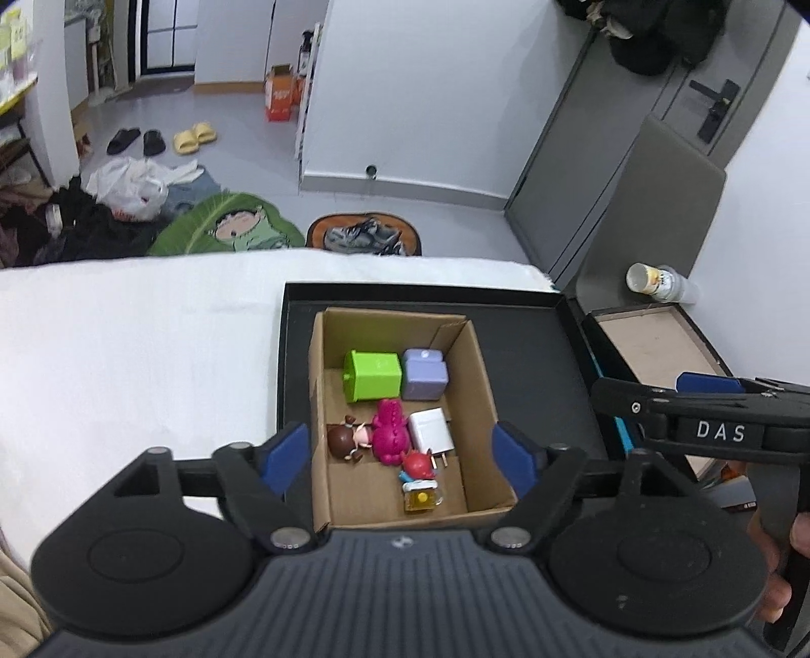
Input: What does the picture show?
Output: A gripper is held over an open box of small colorful items on a white-covered surface, with shoes and a door in the room beyond.
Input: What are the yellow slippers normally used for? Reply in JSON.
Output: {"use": "wearing on the feet, usually indoors"}
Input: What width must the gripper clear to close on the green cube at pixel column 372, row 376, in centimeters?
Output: About 6.4 centimetres
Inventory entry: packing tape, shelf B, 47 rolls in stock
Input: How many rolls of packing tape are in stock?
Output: There are 47 rolls in stock.
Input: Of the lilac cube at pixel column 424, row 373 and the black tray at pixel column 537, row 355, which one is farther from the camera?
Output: The black tray
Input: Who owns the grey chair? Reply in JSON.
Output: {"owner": null, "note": "can't tell from the photo"}
